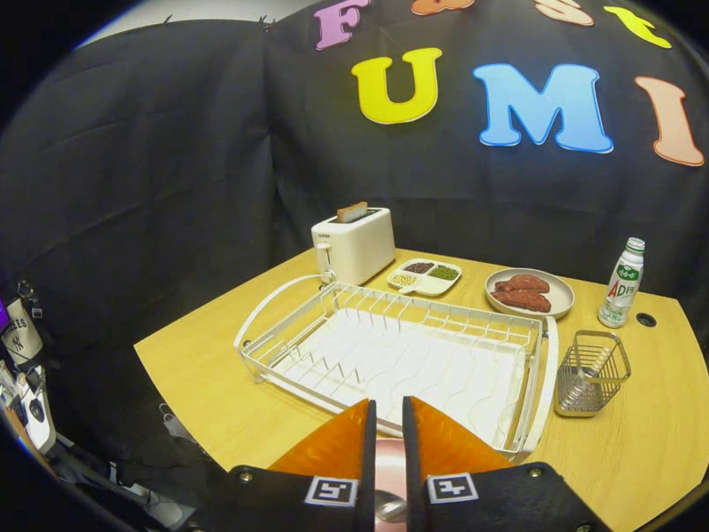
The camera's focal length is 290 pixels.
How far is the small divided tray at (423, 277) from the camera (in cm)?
72.7
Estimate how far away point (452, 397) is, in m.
0.35
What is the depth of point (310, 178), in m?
0.98
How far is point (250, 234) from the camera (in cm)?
105.2
